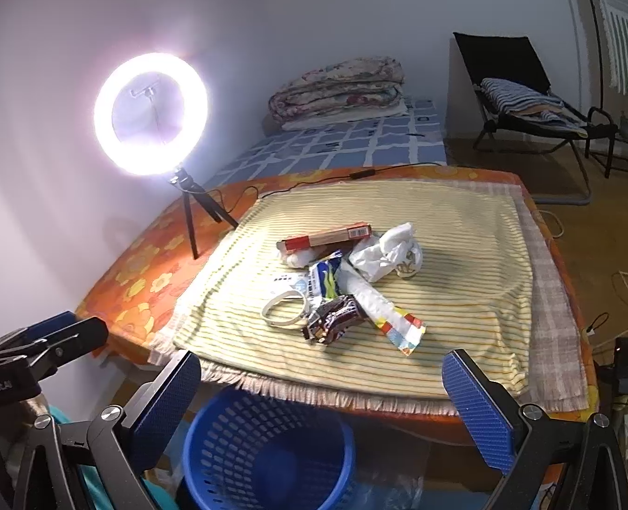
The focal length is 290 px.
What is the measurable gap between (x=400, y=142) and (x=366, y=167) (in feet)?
0.97

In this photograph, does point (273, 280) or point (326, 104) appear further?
point (326, 104)

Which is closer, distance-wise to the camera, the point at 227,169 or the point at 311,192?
the point at 311,192

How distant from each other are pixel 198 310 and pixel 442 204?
494mm

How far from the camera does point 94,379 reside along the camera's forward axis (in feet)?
2.23

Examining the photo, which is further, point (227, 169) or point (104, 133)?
point (227, 169)

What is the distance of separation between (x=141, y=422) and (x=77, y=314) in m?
0.89

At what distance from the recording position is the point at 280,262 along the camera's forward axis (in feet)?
1.67

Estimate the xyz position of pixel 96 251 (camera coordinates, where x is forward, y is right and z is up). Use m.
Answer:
(0.748, -0.719, 0.021)

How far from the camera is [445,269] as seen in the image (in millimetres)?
398

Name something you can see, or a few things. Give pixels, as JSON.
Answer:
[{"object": "blue mesh basket", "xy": [267, 461]}]

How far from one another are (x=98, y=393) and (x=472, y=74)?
7.164 ft

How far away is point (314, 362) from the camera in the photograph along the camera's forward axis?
33.8 cm

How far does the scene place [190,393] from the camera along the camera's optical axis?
3.84 inches

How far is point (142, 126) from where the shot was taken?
0.49 meters

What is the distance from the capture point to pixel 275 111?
1428 mm

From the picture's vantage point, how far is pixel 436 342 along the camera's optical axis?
31.3cm

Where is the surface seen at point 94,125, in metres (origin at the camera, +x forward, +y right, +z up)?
(0.430, -0.467, 0.282)
